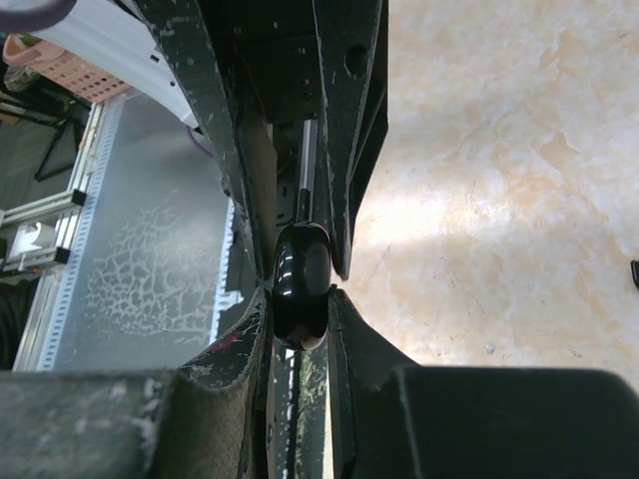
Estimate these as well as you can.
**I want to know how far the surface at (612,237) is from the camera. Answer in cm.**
33.2

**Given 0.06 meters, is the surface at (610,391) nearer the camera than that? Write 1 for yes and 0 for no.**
1

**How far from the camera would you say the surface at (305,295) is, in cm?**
12.9

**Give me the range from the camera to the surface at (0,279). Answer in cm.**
80.2

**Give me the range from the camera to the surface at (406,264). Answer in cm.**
41.4

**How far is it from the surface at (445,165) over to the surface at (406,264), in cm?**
11.9

